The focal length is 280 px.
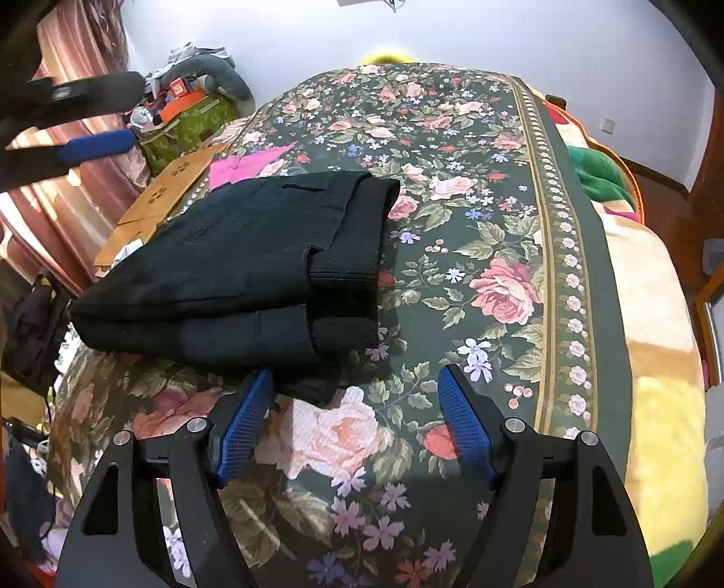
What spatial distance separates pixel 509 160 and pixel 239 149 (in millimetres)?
577

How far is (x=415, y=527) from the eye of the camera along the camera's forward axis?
7.9cm

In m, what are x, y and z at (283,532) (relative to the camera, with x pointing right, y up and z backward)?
(-0.028, -0.092, -0.079)

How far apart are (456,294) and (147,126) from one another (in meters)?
1.960

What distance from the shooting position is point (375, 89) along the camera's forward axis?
0.545 m

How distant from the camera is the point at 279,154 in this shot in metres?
0.528

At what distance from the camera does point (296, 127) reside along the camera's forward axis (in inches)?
22.77

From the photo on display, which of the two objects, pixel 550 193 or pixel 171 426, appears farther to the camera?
pixel 550 193

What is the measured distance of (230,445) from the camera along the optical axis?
2.67 inches

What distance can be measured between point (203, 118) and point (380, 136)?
146.6 cm

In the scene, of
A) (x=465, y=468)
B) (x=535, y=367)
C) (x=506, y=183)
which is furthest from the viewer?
(x=506, y=183)

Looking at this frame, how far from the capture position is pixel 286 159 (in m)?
0.368

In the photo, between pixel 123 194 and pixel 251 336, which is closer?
pixel 251 336

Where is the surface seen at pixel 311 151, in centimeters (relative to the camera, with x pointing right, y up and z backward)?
(-6.0, 21.4, -36.0)

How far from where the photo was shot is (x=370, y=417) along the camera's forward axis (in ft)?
0.399

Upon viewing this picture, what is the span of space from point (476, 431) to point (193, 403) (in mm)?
125

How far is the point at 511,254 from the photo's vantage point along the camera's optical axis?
18.6 cm

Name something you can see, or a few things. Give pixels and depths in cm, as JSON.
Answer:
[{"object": "bed", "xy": [497, 226], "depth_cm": 21.1}]
